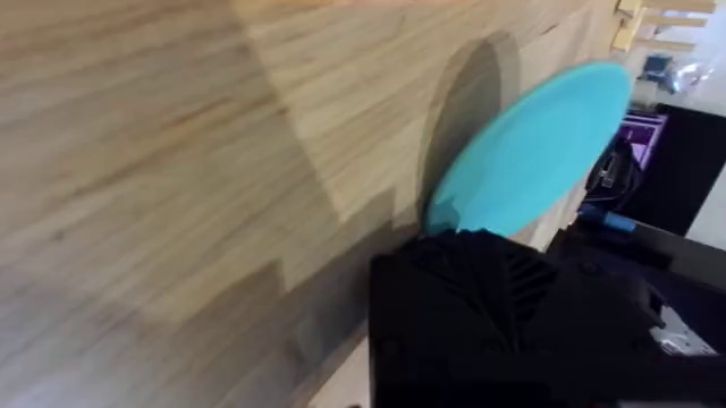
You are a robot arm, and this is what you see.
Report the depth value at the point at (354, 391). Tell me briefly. Depth: 20cm.
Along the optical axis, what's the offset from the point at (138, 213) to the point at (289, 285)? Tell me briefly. by 5cm
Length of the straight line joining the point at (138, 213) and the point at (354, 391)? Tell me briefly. About 15cm, straight-line.
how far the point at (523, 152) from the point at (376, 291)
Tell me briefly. It comes to 9cm.
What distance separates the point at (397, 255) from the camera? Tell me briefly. 16cm or so.
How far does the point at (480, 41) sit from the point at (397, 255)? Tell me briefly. Somewhere around 9cm.
